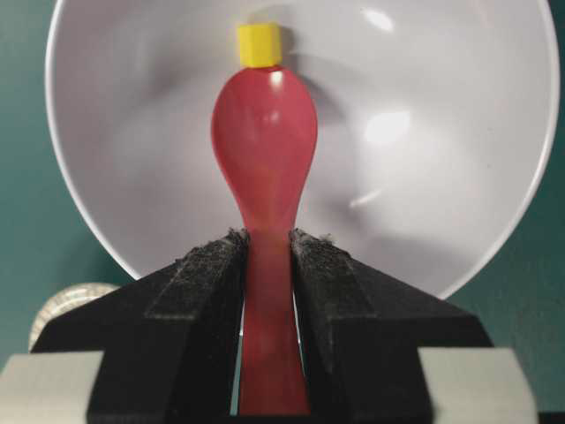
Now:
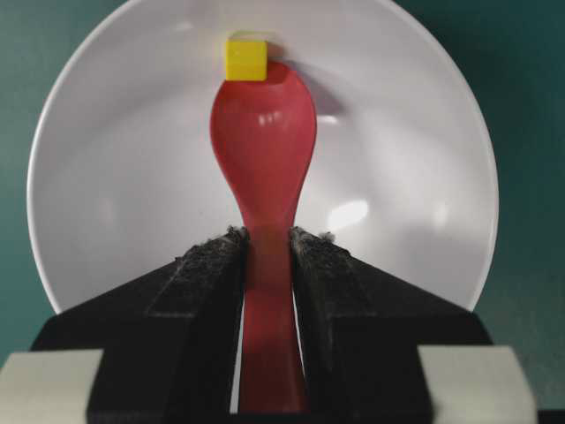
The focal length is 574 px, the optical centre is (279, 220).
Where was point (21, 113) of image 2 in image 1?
out of view
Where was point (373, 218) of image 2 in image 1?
[410, 132]
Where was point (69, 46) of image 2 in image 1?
out of view
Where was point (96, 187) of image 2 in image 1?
[122, 50]
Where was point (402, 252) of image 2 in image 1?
[438, 169]
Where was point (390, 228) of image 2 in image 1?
[427, 144]
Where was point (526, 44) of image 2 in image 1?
out of view
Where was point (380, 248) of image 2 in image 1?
[413, 164]
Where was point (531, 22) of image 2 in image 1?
out of view
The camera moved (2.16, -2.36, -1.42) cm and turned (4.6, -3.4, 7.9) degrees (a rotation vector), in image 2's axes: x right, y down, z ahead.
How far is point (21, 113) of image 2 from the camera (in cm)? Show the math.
Match in image 1: out of view, so can't triangulate
Estimated depth ≈ 27.1 cm
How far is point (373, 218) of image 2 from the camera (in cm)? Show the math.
Match in image 1: (410, 132)
Lens distortion: small
Corrected for the turn = (410, 132) rotated by (-4.6, 3.4, -7.9) degrees = (434, 158)
Disparity in x = 434 − 373 = 61 px
Pixels from centre = 434 − 279 = 155 px
Depth = (focal length × move right − pixels from centre × move ahead) / disparity = (574 × 2.16 − 155 × (-1.42)) / 61 = (1239.84 − (-220.1)) / 61 = 1459.94 / 61 = 23.9 cm
